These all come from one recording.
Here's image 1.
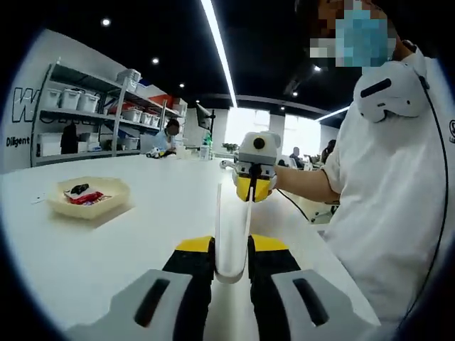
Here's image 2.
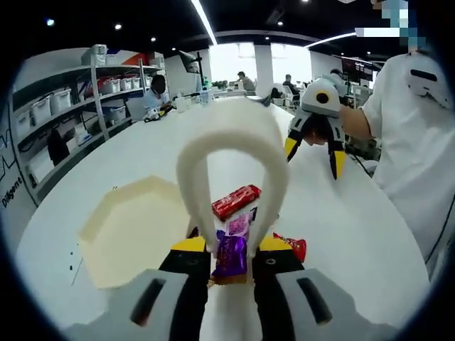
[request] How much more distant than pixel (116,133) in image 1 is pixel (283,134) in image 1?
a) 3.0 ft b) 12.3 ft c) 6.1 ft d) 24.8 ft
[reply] b) 12.3 ft
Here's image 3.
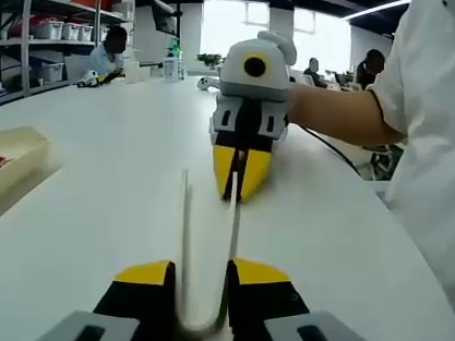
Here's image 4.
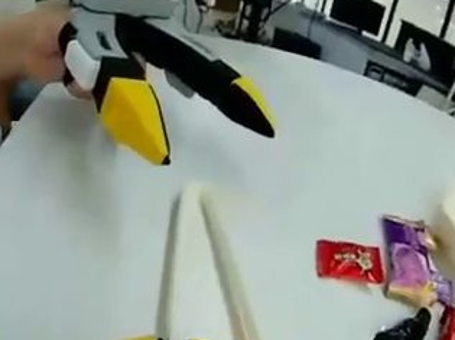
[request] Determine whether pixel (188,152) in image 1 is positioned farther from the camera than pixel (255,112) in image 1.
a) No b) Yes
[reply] a) No
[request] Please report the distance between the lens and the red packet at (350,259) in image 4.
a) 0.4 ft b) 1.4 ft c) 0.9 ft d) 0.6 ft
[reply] d) 0.6 ft
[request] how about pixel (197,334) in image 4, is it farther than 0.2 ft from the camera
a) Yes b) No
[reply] a) Yes
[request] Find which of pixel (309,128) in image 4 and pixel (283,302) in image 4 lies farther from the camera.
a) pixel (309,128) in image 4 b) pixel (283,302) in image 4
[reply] a) pixel (309,128) in image 4
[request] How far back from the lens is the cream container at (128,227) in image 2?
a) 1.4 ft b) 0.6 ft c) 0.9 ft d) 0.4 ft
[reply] b) 0.6 ft
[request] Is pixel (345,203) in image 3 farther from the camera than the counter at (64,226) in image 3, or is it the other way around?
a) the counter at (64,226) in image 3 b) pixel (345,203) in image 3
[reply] b) pixel (345,203) in image 3
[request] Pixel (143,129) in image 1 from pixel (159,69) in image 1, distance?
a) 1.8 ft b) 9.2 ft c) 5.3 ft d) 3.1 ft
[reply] c) 5.3 ft
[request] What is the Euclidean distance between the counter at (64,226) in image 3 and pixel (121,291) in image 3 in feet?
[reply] 0.3 ft.
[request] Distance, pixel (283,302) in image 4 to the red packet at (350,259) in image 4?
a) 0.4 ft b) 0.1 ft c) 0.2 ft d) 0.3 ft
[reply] c) 0.2 ft
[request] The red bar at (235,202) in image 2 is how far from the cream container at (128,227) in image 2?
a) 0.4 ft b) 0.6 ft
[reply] b) 0.6 ft
